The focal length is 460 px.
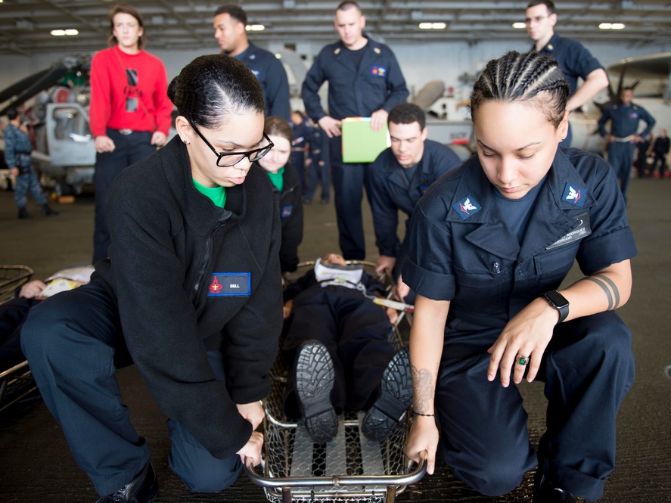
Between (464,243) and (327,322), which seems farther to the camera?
(327,322)

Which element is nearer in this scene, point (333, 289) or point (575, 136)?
point (333, 289)

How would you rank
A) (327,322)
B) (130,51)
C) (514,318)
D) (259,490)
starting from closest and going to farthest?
(514,318), (259,490), (327,322), (130,51)

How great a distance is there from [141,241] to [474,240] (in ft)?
2.77

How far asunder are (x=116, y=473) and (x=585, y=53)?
3657 mm

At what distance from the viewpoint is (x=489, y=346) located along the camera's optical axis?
4.60 ft

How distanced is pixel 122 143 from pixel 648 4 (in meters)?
16.9

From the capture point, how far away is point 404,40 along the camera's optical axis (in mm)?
17756

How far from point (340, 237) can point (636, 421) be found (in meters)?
2.34

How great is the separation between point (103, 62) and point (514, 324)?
9.94ft

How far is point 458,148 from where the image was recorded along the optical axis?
10.0 m

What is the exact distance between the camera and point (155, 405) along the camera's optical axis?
198 cm

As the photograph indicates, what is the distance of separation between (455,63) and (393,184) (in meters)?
17.2

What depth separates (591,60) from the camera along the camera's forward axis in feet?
10.5

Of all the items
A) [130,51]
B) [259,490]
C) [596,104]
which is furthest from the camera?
[596,104]

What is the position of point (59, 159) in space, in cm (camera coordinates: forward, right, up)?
(807, -476, 159)

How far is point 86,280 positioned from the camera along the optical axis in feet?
7.40

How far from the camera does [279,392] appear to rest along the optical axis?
1.82m

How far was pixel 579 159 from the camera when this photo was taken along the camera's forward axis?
131cm

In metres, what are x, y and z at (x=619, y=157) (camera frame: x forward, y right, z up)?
(6.88, 4.34, 1.43)

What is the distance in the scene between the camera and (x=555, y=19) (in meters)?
3.14

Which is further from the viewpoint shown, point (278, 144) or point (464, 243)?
point (278, 144)

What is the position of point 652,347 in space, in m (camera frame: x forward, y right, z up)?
(2.28, 1.61, -0.49)
